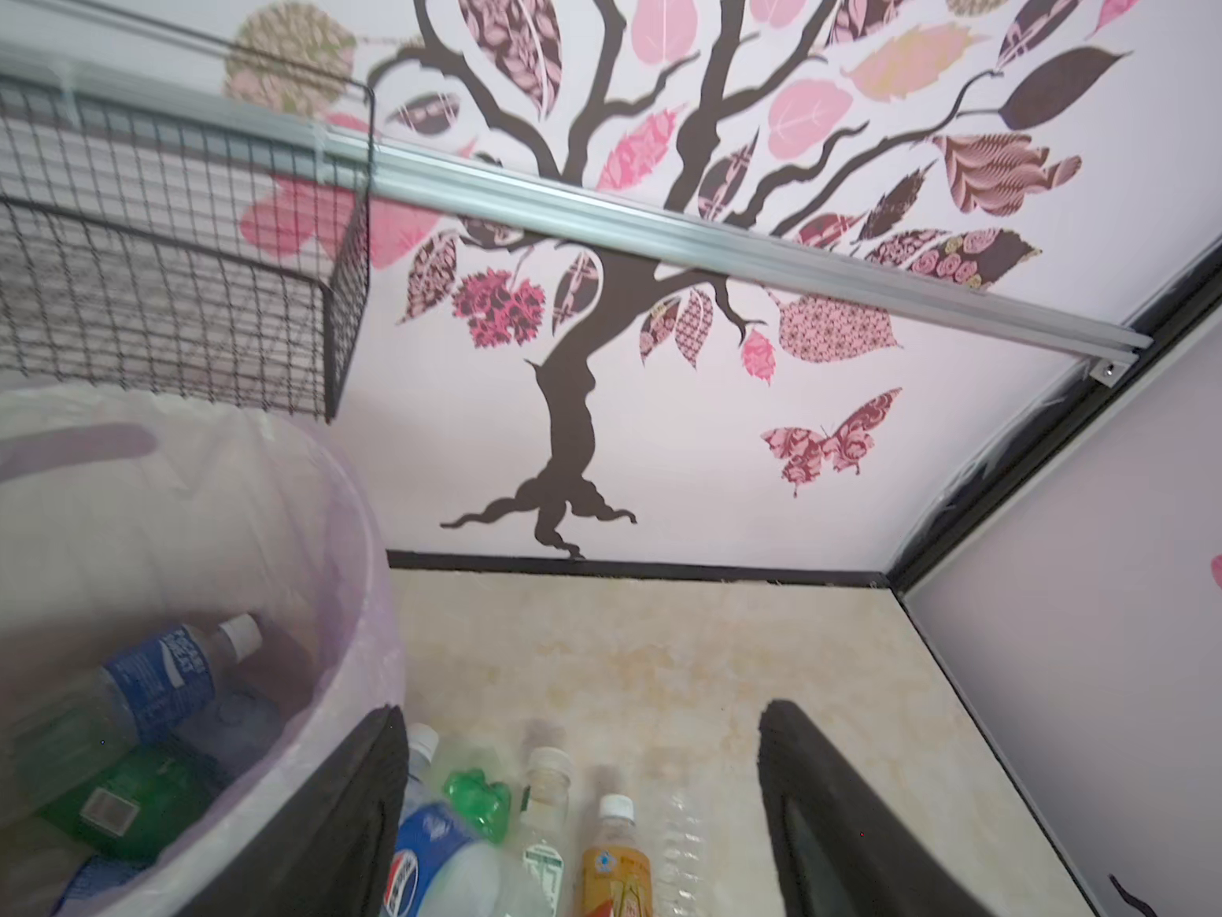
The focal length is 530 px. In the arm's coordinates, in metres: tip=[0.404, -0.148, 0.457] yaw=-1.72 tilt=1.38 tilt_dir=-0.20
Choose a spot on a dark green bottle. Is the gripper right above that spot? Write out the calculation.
Dark green bottle: at (142, 803)
Going straight down, the gripper lands: below the image
Gap right in the image: about -0.205 m
Gap up in the image: about 0.102 m
Image right, in the arm's axes = (cos(yaw), sin(yaw)) = (cos(-1.72), sin(-1.72)) = (-0.149, -0.989)
Image up, in the arm's axes = (-sin(yaw), cos(yaw)) = (0.989, -0.149)
Move = gap right * image right + gap up * image up = -0.205 * (-0.149, -0.989) + 0.102 * (0.989, -0.149) = (0.131, 0.188) m
Target = tip + move = (0.404, -0.148) + (0.131, 0.188) = (0.535, 0.040) m
Distance to move = sqrt(0.131^2 + 0.188^2) = 0.229 m
Lined up (within 0.02 m)? 0.229 >= 0.02, so no
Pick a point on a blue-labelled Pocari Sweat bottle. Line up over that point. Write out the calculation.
Blue-labelled Pocari Sweat bottle: at (157, 681)
Going straight down, the gripper lands: below the image
Gap right in the image: about -0.211 m
Gap up in the image: about 0.150 m
Image right, in the arm's axes = (cos(yaw), sin(yaw)) = (cos(-1.72), sin(-1.72)) = (-0.149, -0.989)
Image up, in the arm's axes = (-sin(yaw), cos(yaw)) = (0.989, -0.149)
Move = gap right * image right + gap up * image up = -0.211 * (-0.149, -0.989) + 0.150 * (0.989, -0.149) = (0.180, 0.186) m
Target = tip + move = (0.404, -0.148) + (0.180, 0.186) = (0.584, 0.038) m
Distance to move = sqrt(0.180^2 + 0.186^2) = 0.259 m
Lined up to begin with (within 0.02 m)? 0.259 >= 0.02, so no
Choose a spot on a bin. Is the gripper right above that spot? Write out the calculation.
Bin: at (59, 518)
Going straight down, the gripper lands: below the image
Gap right in the image: about -0.273 m
Gap up in the image: about 0.192 m
Image right, in the arm's axes = (cos(yaw), sin(yaw)) = (cos(-1.72), sin(-1.72)) = (-0.149, -0.989)
Image up, in the arm's axes = (-sin(yaw), cos(yaw)) = (0.989, -0.149)
Move = gap right * image right + gap up * image up = -0.273 * (-0.149, -0.989) + 0.192 * (0.989, -0.149) = (0.231, 0.241) m
Target = tip + move = (0.404, -0.148) + (0.231, 0.241) = (0.635, 0.093) m
Distance to move = sqrt(0.231^2 + 0.241^2) = 0.334 m
Lined up (within 0.02 m)? 0.334 >= 0.02, so no
